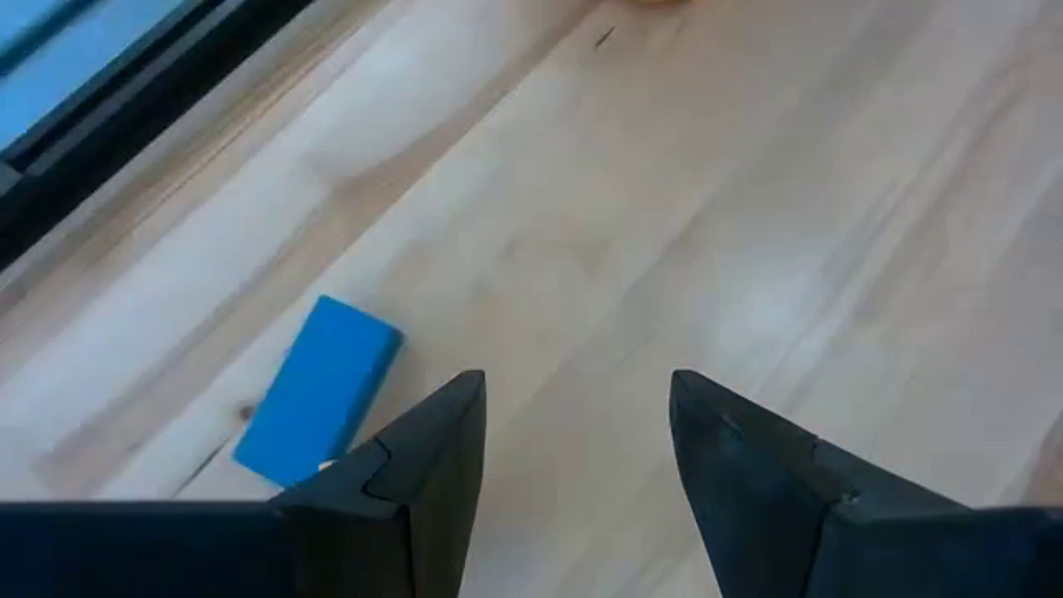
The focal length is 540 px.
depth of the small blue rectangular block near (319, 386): 0.177 meters
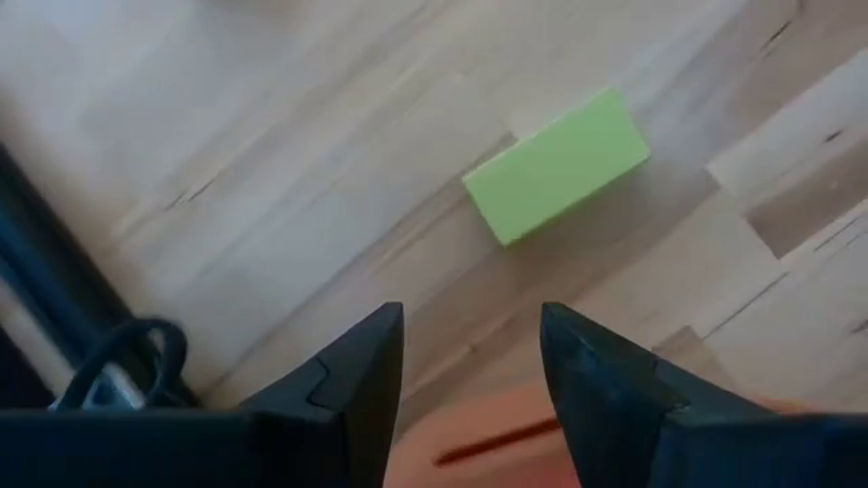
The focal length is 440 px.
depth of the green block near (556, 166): 0.153 meters
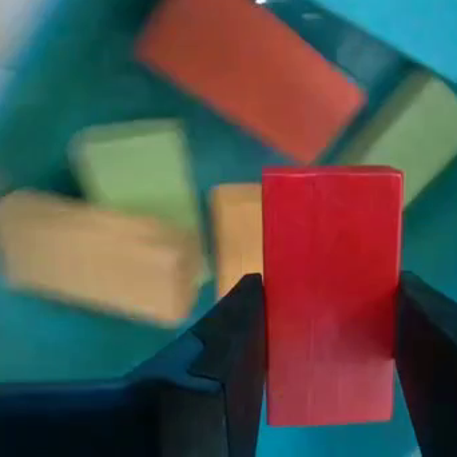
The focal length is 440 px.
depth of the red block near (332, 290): 0.093 meters
